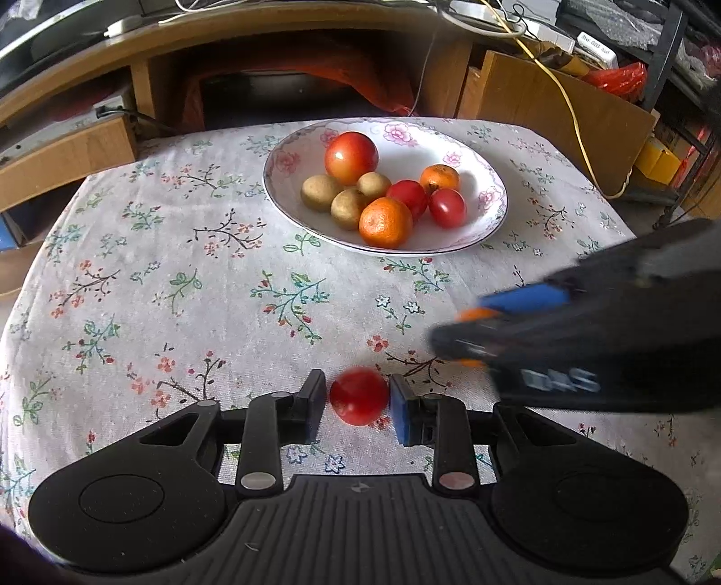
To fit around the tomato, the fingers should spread 2.6 centimetres.
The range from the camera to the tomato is 13.7 centimetres.
